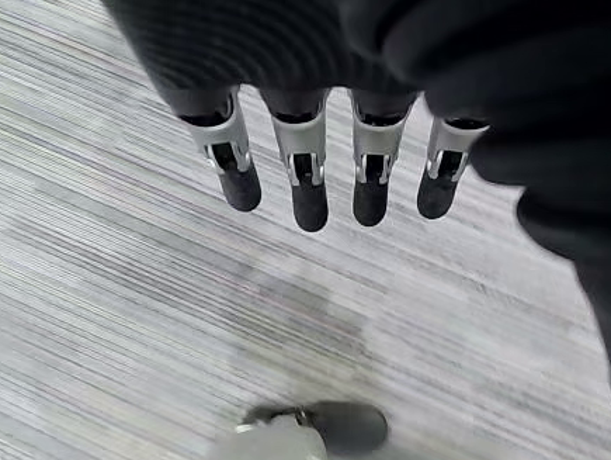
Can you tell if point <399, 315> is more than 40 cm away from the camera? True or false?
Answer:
true
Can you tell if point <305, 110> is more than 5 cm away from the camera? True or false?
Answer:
true
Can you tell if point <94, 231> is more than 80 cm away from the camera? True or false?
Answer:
false
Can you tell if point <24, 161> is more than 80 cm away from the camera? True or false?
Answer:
false
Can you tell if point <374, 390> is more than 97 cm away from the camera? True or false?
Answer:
false
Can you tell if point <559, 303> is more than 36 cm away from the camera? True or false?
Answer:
true
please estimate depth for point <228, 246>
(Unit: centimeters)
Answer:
56.4
